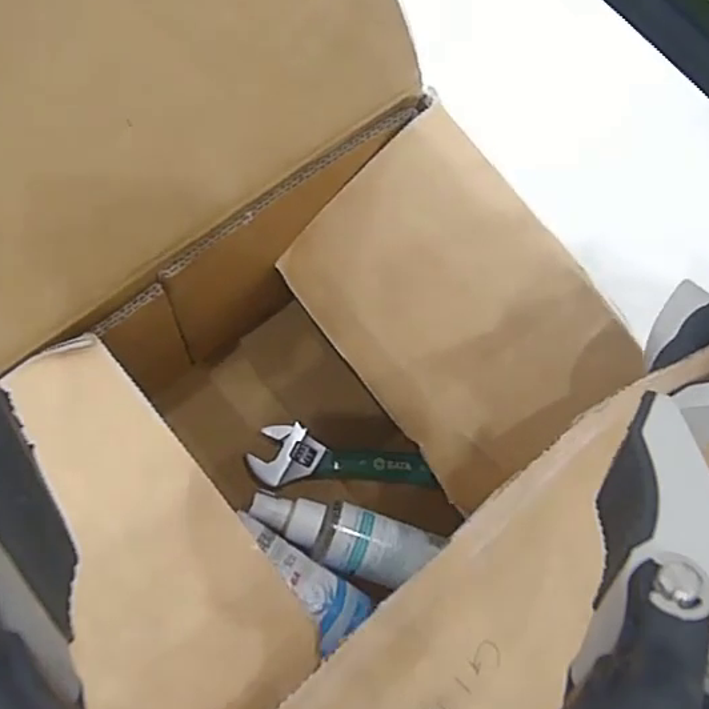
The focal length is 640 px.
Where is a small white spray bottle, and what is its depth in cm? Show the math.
Pixel: (364, 544)
Endpoints: (332, 567), (353, 506)
Size in pixels = √((353 − 332)² + (567 − 506)²) = 65 px
Actual size ≈ 3.6 cm
Depth = focal length × actual size ÷ size in pixels = 640 × 3.6 ÷ 65 = 35.4 cm
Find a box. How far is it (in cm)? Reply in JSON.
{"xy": [151, 153], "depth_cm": 23.9}
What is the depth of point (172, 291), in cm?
28.8
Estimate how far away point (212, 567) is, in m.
0.245
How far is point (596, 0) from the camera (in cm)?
51.9
